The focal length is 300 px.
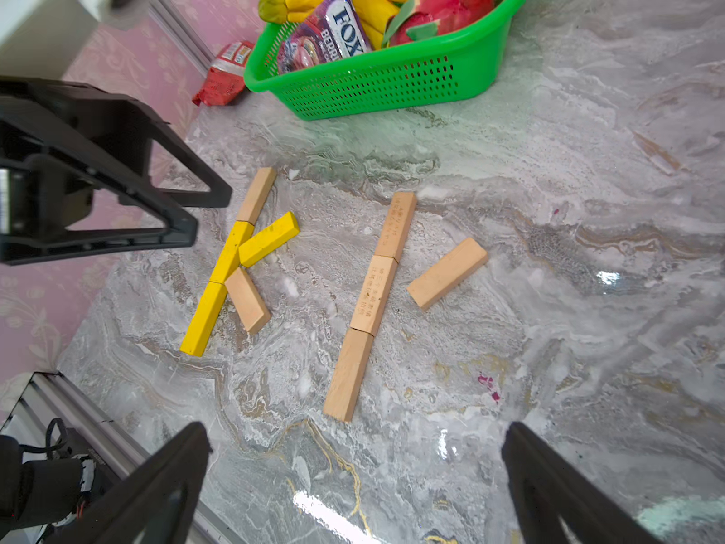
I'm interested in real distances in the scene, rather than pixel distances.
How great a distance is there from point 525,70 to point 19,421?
3.028 ft

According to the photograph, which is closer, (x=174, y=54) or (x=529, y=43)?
(x=529, y=43)

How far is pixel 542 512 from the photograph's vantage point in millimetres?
84

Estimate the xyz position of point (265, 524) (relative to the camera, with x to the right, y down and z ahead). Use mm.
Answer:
(-89, 214, 279)

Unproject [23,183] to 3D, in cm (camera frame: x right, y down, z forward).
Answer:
(-14.6, -3.5, 12.5)

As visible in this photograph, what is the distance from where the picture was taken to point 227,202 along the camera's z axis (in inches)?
8.63

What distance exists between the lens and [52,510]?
0.343m

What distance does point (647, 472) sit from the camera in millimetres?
197

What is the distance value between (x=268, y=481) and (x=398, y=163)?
0.350 metres

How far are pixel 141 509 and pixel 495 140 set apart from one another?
37.6 cm

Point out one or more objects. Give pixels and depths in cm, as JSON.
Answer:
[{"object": "wooden slant", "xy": [248, 301], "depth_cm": 37.4}, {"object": "yellow slant", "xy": [270, 237], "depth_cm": 40.2}]

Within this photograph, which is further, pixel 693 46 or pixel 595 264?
pixel 693 46

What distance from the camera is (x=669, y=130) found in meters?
0.266

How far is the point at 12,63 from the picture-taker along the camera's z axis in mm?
133

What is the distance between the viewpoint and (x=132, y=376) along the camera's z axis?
0.434 m

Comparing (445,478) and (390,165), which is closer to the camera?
(445,478)

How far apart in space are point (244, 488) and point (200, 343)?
171mm

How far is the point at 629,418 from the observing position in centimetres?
21.0
